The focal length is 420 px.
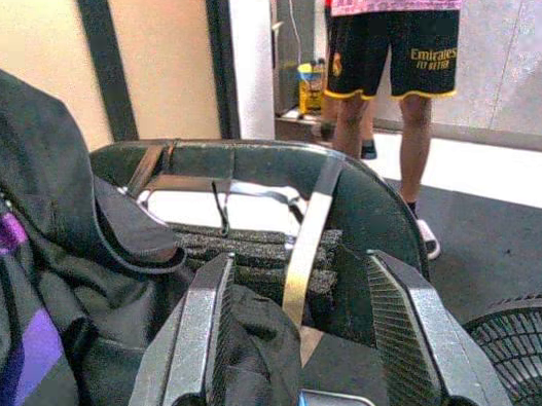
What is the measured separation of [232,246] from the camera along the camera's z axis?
1.178ft

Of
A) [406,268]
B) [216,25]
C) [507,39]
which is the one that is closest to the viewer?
[406,268]

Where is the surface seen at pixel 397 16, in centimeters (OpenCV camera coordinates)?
(30.3, -44.6, 101.2)

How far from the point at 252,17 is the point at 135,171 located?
73.2 cm

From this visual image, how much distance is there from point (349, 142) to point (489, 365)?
3.963 ft

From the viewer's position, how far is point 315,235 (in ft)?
1.132

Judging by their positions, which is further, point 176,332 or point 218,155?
point 218,155

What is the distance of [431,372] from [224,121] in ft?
3.320

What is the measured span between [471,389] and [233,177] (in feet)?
1.186

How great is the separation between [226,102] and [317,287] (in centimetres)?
77.3

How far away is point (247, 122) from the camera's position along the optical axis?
3.584ft

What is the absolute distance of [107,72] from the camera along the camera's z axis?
0.786 meters

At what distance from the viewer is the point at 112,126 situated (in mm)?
817

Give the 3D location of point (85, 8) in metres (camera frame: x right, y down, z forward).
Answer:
(-0.329, -0.345, 0.730)

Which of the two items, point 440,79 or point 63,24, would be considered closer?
point 63,24

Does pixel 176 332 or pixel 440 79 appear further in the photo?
pixel 440 79

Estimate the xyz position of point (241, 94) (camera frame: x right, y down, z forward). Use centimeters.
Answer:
(-7.5, -27.5, 105.1)

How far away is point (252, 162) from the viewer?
1.361ft

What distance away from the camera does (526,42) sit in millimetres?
1532

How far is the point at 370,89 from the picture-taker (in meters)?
1.102

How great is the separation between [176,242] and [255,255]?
0.120 m

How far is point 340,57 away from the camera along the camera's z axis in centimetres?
108.3

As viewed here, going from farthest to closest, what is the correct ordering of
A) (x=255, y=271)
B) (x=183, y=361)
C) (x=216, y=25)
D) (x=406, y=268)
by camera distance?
(x=216, y=25), (x=255, y=271), (x=406, y=268), (x=183, y=361)
